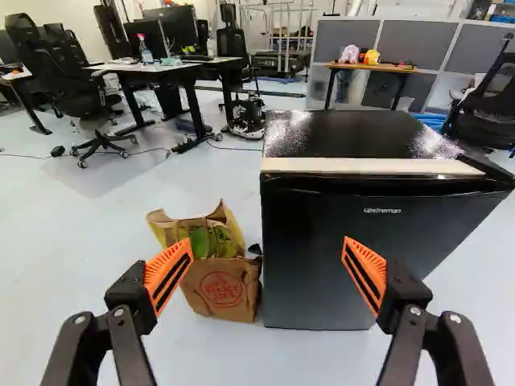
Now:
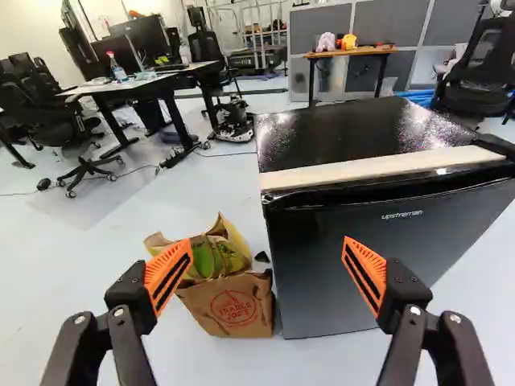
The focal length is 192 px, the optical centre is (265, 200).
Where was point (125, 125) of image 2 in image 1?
[144, 107]
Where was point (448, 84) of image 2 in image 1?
[462, 111]
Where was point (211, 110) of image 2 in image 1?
[228, 104]
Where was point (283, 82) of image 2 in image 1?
[302, 88]
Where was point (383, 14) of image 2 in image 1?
[409, 35]
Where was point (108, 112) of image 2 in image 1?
[129, 93]
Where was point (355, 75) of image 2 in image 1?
[373, 90]
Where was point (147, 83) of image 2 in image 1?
[171, 69]
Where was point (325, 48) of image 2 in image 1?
[347, 60]
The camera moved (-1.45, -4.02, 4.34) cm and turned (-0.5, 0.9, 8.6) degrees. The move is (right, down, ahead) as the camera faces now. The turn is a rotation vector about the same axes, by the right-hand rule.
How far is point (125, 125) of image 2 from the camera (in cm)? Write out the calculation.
Same point in image 1: (144, 107)
Lens distortion: small
Corrected for the turn = (144, 107) rotated by (0.5, -0.9, -8.6) degrees = (126, 124)
Shift in x = 126 - 125 = 1 px, too small to triangulate
Depth by eye ≈ 332.3 cm
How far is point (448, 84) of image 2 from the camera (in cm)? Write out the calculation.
Same point in image 1: (462, 111)
Lens distortion: too large to triangulate
Depth by eye ≈ 151.6 cm
